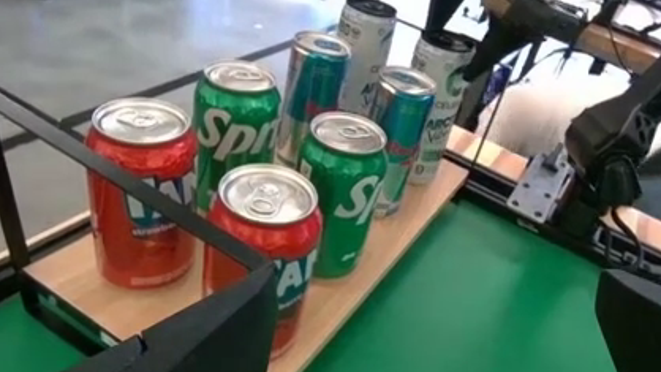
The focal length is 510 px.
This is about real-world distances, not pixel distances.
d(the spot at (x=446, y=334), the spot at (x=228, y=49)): 307 cm.
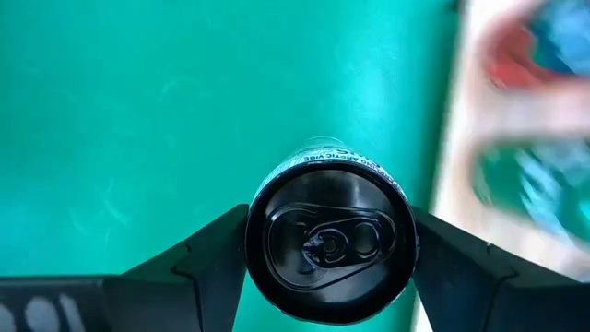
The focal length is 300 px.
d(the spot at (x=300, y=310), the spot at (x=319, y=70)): 25 cm.
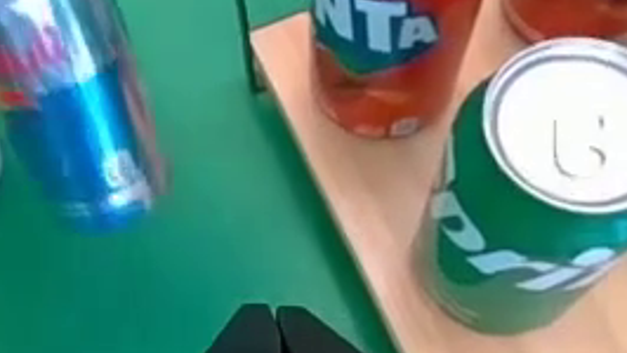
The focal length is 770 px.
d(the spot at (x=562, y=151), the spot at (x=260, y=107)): 22 cm.
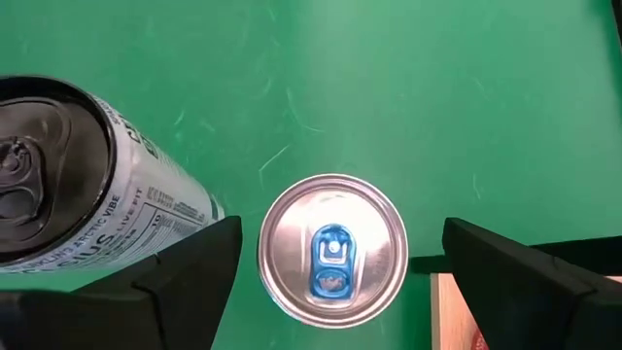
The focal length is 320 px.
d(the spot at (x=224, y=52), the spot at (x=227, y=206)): 14 cm.
